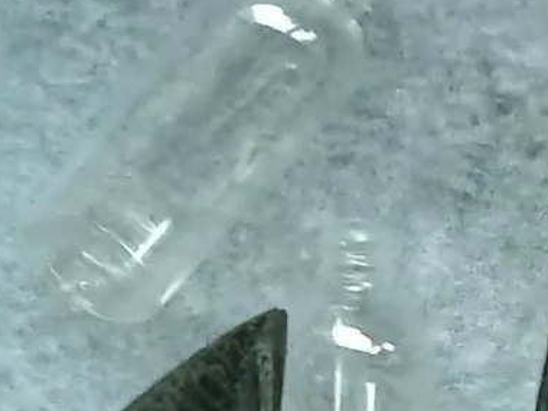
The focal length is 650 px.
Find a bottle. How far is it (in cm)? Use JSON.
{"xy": [143, 212], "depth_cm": 19.1}
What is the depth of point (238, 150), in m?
0.184
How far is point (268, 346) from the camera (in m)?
0.110
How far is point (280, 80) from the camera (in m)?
0.179
